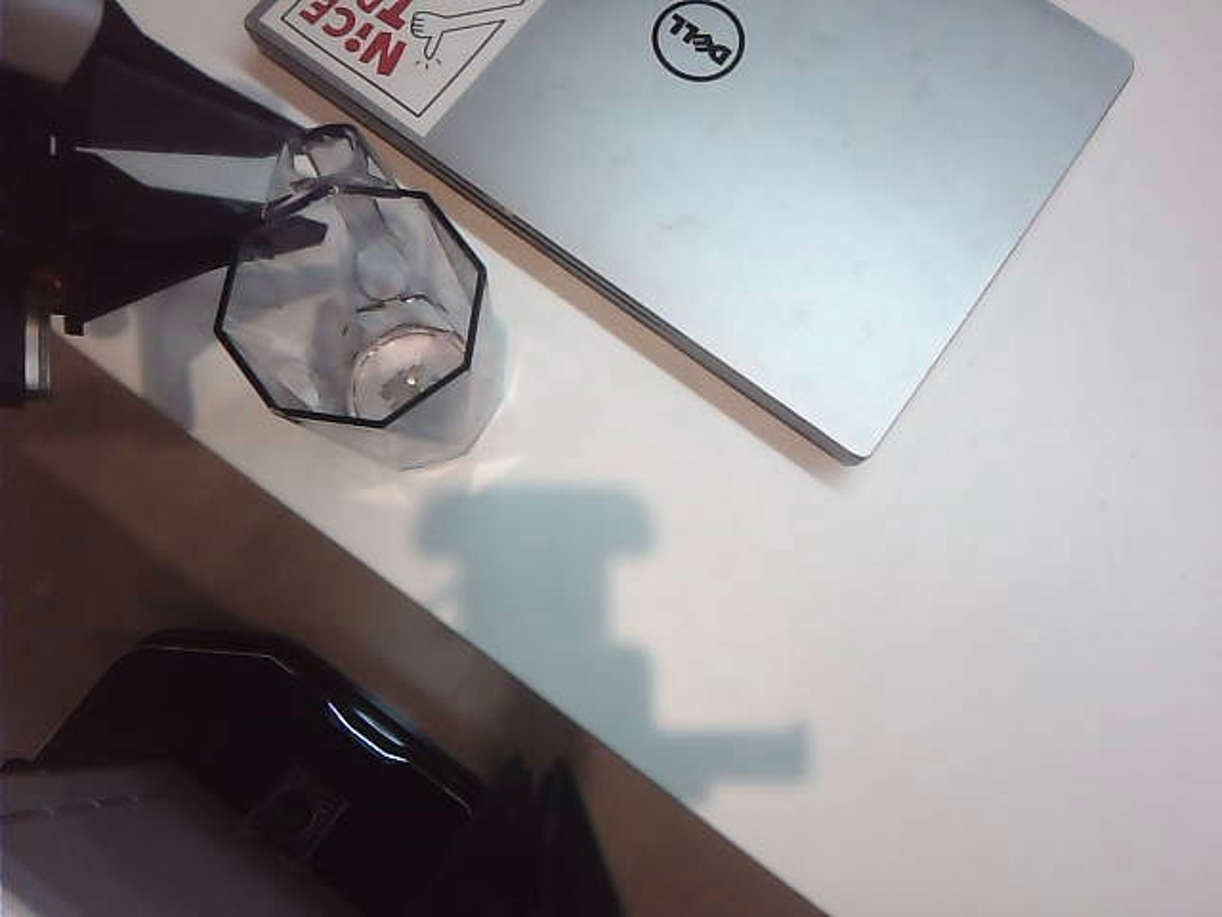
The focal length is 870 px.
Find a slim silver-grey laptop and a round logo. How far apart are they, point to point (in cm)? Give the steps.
Slim silver-grey laptop: at (799, 182), depth ~ 36.7 cm
Round logo: at (697, 37), depth ~ 37.9 cm
Gap in the image plane ~ 7.9 cm
Depth gap = 37.9 - 36.7 = 1.2 cm
Distance = sqrt(gap in the image plane**2 + depth gap**2) = sqrt(7.9**2 + 1.2**2) = 8.0 cm
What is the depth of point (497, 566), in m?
0.351
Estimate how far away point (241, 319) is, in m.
0.269
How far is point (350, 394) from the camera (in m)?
0.361
